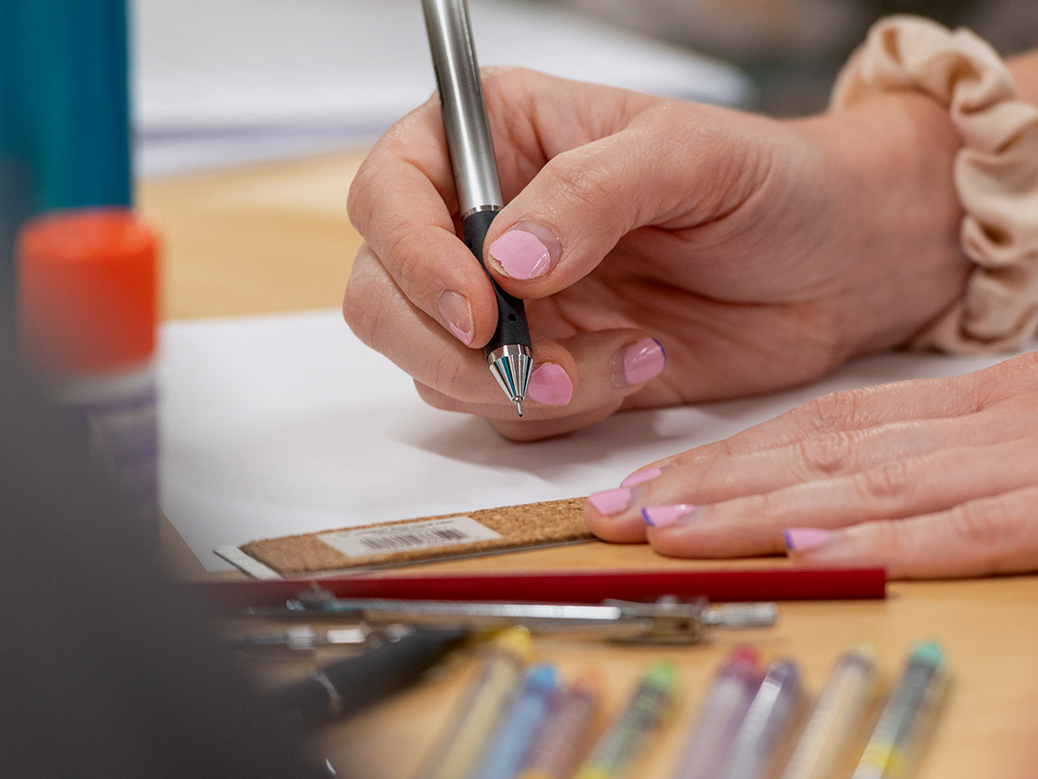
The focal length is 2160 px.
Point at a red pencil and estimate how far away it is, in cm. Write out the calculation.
Location: (575, 583)
Opposite edges: (205, 589), (883, 583)
Apparent size = √((883 - 205)² + (589 - 583)²) = 678 px
Actual size ≈ 14.1 cm
Depth = focal length × actual size / apparent size = 2160 × 14.1 / 678 = 44.9 cm
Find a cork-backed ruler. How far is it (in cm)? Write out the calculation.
Location: (413, 540)
Opposite edges: (217, 554), (581, 520)
Apparent size = √((581 - 217)² + (554 - 520)²) = 366 px
Actual size ≈ 8.3 cm
Depth = focal length × actual size / apparent size = 2160 × 8.3 / 366 = 49.0 cm
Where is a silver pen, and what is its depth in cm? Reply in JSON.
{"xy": [462, 99], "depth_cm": 56.7}
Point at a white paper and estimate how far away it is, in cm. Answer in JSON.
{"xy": [399, 448], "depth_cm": 55.7}
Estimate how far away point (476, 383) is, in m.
0.544
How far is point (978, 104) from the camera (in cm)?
63.4
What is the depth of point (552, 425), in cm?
56.1
